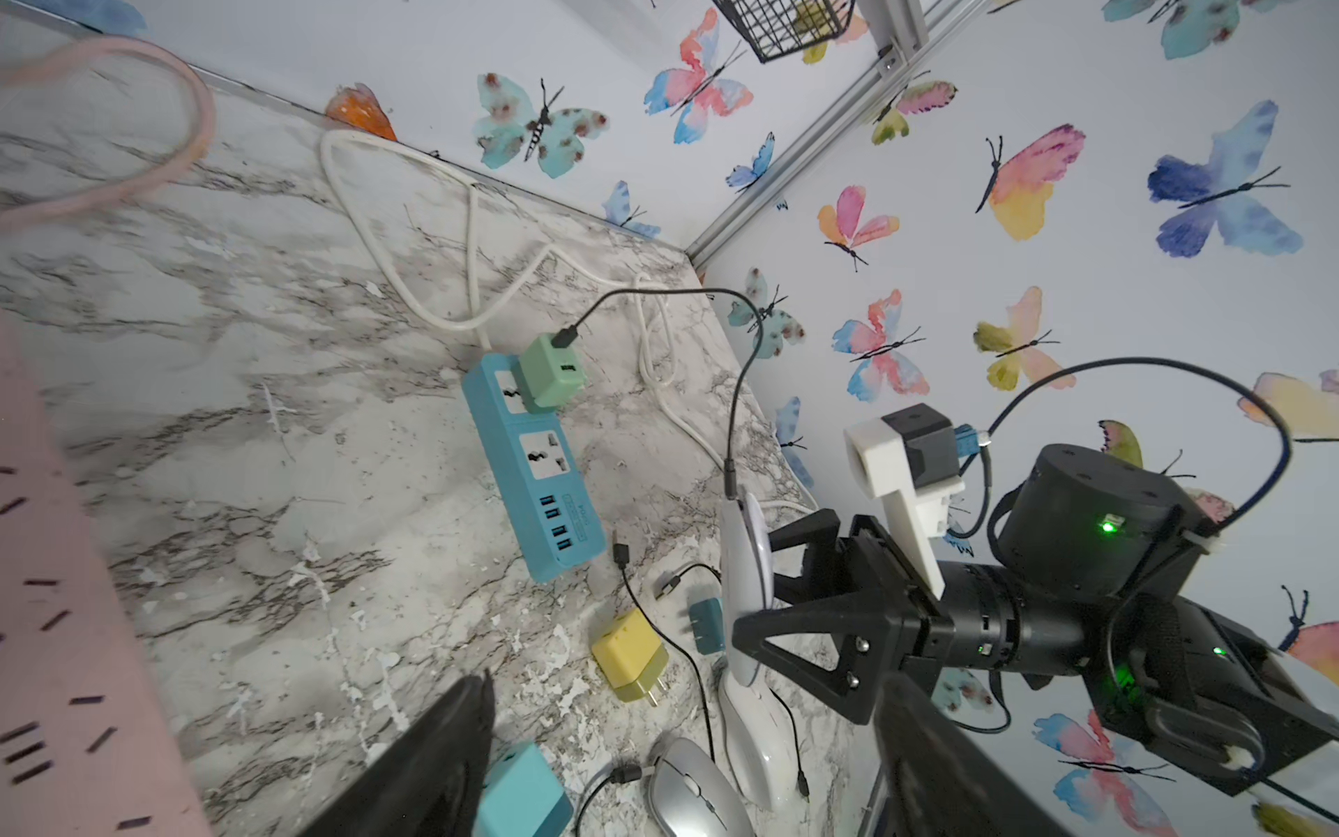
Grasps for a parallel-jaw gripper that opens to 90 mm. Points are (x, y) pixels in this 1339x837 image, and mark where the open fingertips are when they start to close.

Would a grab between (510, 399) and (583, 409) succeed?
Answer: Yes

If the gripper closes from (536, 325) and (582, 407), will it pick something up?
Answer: Yes

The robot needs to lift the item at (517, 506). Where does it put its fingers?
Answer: [[523, 322], [574, 416]]

